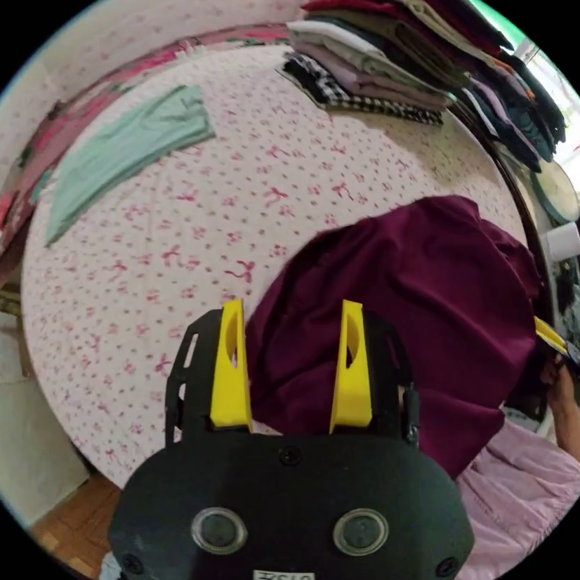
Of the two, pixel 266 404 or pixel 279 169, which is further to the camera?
pixel 279 169

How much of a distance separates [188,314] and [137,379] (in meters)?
0.097

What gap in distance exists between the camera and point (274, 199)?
0.213 m

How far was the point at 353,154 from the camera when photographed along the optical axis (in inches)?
9.41

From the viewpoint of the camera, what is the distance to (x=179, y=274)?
18.9 cm

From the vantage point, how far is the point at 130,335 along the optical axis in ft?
0.561

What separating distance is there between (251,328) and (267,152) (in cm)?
22.5

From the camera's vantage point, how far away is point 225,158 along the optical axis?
0.728 feet

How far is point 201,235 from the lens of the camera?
0.198 m

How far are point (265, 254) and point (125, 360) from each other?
19.6 cm

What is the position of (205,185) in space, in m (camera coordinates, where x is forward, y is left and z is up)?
(0.212, 0.103, 0.129)

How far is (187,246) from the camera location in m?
0.195

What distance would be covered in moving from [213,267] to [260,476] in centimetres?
18.5

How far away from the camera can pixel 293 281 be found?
0.193 m

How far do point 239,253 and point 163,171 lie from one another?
0.176m

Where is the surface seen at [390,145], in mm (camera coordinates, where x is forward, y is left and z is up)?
(253, -163, 240)

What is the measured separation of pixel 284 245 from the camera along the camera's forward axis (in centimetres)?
20.2

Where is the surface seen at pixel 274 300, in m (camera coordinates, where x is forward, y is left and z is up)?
(0.183, 0.014, -0.009)

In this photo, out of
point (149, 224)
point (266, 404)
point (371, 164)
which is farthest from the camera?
point (371, 164)

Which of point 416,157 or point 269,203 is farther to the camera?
point 416,157

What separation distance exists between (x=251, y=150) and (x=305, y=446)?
299 mm

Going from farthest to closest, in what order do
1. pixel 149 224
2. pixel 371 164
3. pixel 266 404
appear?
pixel 371 164 → pixel 149 224 → pixel 266 404
